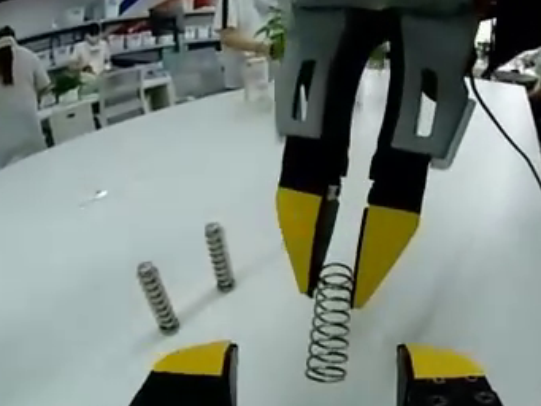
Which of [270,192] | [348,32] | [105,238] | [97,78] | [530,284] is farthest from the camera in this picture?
[97,78]

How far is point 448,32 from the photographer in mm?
106

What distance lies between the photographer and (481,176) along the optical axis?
406 millimetres

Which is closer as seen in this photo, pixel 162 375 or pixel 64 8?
pixel 162 375

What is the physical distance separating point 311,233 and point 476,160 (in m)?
0.453

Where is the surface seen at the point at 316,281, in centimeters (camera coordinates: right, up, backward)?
(2.0, -3.5, -14.6)

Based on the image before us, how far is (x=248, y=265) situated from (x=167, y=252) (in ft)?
0.296

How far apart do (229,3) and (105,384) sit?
1.708m

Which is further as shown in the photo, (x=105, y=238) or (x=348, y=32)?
(x=105, y=238)

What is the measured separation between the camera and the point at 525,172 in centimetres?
40.1

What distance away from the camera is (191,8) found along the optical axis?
493.4 cm

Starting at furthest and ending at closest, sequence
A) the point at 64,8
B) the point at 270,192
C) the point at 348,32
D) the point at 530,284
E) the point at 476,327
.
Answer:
the point at 64,8, the point at 270,192, the point at 530,284, the point at 476,327, the point at 348,32

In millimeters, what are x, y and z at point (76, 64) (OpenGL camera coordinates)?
(-2518, 1680, -3478)

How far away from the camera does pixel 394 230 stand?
0.401ft

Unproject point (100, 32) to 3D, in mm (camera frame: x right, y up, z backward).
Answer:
(-2905, 2704, -4503)

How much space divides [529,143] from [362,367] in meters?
0.608

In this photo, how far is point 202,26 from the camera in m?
5.028

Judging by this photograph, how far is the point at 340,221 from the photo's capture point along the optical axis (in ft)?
1.144

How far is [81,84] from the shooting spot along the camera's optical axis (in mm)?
2937

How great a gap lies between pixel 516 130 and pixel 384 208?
710mm

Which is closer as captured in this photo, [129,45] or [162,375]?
[162,375]

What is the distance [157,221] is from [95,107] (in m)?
2.751

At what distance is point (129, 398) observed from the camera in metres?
0.177
